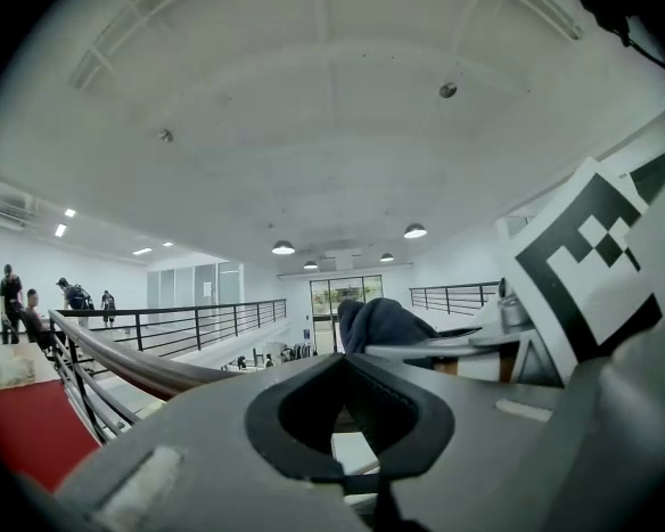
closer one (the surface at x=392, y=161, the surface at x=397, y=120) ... The surface at x=397, y=120
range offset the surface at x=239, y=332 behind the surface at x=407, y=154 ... 5.1 ft
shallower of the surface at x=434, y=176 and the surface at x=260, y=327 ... The surface at x=434, y=176
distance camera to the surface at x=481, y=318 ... 4.8 ft
